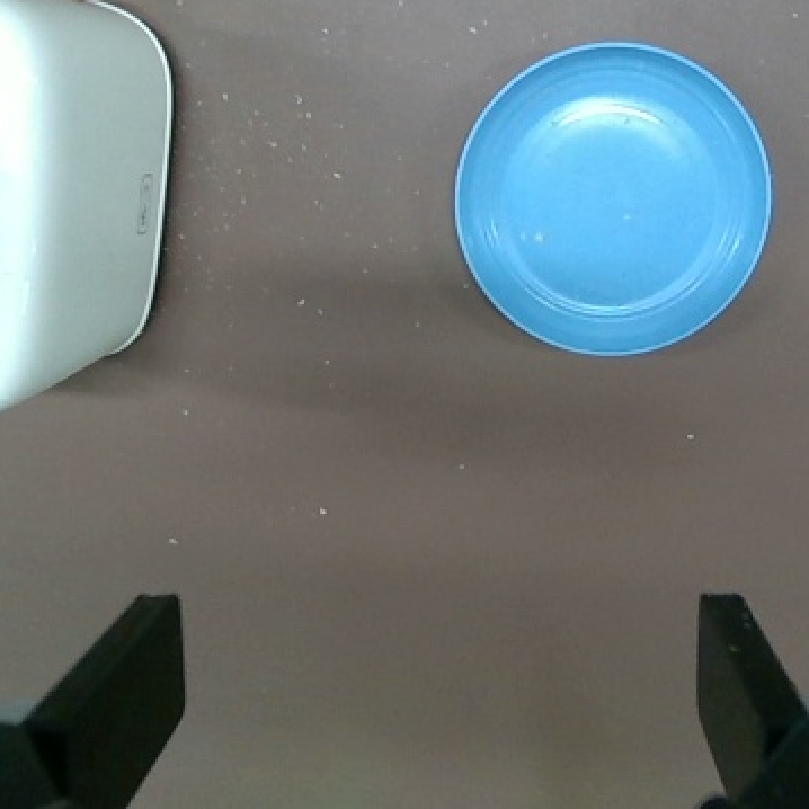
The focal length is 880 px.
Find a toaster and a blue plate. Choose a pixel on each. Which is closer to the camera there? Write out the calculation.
Toaster: pixel (37, 70), depth ≈ 41.6 cm
Blue plate: pixel (614, 181), depth ≈ 56.5 cm
Depths: 41.6 < 56.5
Closer to the camera: toaster
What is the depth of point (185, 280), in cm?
59.4
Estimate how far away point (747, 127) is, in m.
0.536
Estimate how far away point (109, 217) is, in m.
0.497
